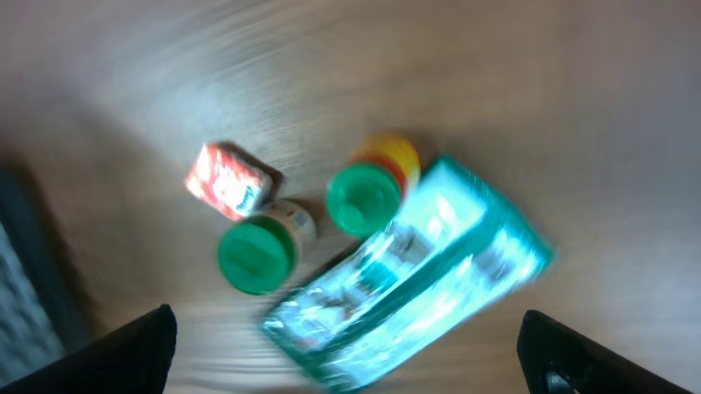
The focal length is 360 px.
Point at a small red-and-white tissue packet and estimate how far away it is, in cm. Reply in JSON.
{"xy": [225, 181], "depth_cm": 35.0}
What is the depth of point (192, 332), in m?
0.437
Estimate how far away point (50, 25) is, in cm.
38.2
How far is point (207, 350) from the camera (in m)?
0.438
